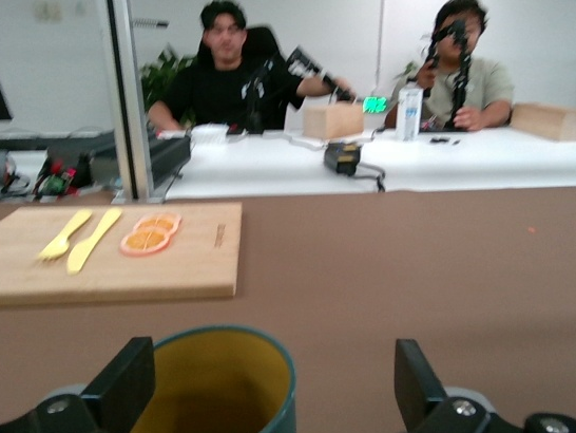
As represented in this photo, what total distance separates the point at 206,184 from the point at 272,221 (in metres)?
0.25

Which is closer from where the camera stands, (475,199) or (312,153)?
(475,199)

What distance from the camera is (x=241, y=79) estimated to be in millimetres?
1929

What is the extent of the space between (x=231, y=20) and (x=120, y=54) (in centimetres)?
141.0

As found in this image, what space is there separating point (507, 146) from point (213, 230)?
1020 millimetres

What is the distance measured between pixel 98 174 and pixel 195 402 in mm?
669

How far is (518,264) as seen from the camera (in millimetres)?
484

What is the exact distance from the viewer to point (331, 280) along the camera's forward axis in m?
0.45

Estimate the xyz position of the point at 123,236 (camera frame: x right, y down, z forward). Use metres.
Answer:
(-0.205, 0.024, 0.516)

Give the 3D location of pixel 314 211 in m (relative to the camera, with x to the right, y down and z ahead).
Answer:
(0.043, -0.008, 0.648)

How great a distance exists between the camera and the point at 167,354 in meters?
0.20

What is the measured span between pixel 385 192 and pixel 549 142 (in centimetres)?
83.5

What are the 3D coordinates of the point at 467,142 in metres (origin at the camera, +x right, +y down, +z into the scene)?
(0.553, -0.229, 1.232)

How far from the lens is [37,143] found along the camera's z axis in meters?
1.08

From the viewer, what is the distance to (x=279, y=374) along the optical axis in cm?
19.4

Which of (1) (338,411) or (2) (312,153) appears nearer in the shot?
(1) (338,411)

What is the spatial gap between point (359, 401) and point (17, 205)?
64.2 cm

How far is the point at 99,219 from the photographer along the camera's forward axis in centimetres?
56.5

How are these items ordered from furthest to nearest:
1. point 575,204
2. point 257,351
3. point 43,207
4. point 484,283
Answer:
point 575,204
point 43,207
point 484,283
point 257,351

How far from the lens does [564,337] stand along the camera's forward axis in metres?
0.36

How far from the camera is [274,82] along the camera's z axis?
1683mm

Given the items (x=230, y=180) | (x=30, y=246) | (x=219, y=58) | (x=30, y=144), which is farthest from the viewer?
(x=219, y=58)

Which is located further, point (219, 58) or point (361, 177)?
point (219, 58)
